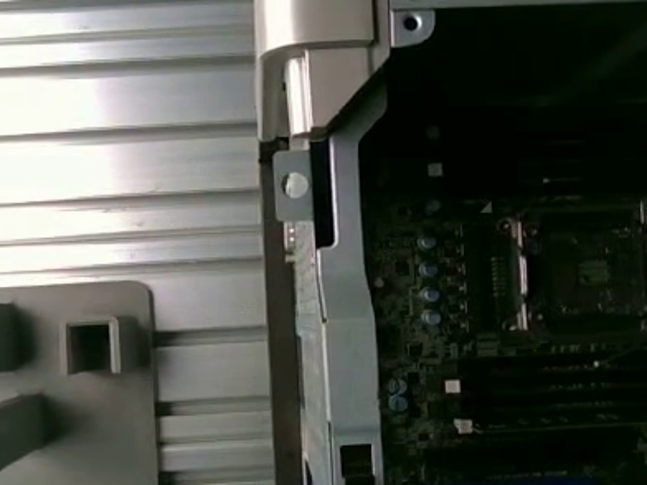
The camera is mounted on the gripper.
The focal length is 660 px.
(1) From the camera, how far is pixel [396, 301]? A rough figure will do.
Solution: Depth: 0.36 m.
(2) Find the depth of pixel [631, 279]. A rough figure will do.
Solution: About 0.37 m from the camera.
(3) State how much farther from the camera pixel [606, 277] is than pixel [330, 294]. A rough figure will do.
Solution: Pixel [606, 277] sits 0.16 m further back.
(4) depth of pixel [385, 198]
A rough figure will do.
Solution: Somewhere near 0.37 m.
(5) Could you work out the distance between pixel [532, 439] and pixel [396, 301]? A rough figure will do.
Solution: Estimated: 0.11 m.
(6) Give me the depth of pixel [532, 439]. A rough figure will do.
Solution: Its depth is about 0.36 m.
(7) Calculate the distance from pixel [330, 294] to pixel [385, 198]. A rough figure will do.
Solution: Looks like 0.16 m.
